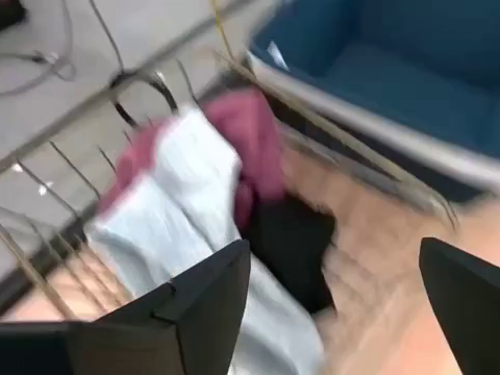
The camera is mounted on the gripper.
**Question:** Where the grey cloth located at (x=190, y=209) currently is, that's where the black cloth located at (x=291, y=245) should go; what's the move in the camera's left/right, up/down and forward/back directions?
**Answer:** Left: 3.1 in, up: 1.0 in and forward: 0.5 in

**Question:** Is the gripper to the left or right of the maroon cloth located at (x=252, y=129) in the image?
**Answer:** Right

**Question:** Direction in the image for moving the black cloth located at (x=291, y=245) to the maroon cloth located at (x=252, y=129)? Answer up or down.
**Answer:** Up

